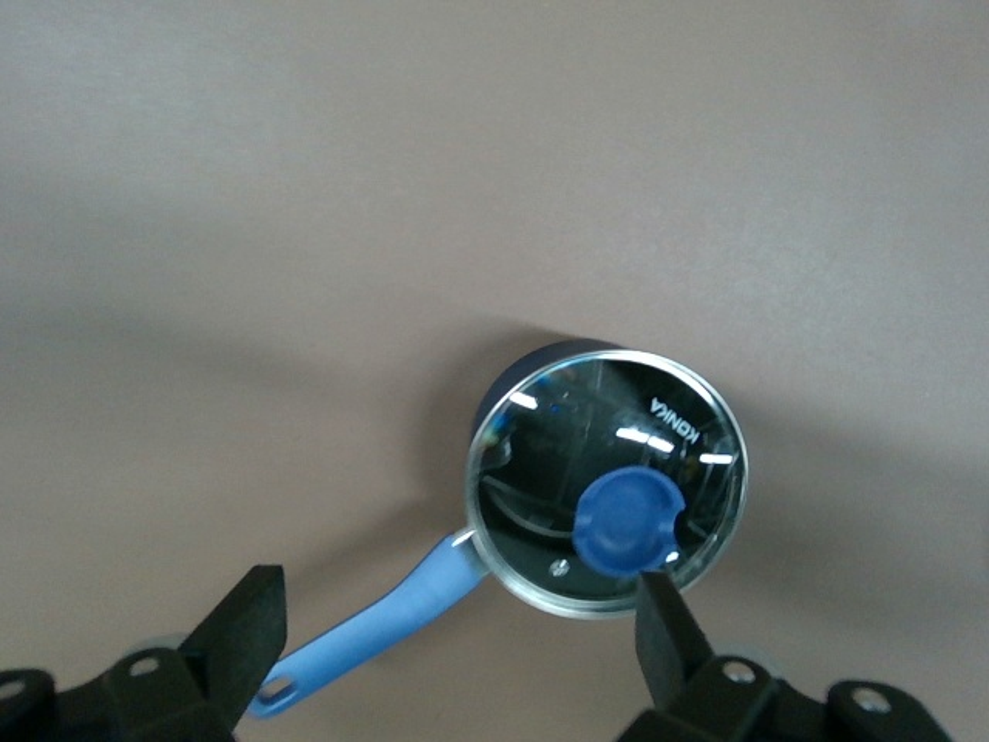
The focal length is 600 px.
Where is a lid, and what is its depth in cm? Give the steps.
Pixel: (553, 503)
Edge pixels: (469, 467), (744, 498)
Apparent size = sqrt((744 - 469)^2 + (498 - 467)^2) = 277 px
Physical size ≈ 16.6 cm
Distance = focal length * physical size / apparent size = 600 * 16.6 / 277 = 36.0 cm
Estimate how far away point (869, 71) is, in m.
0.402
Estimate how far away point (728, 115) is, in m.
0.401
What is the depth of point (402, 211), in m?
0.400
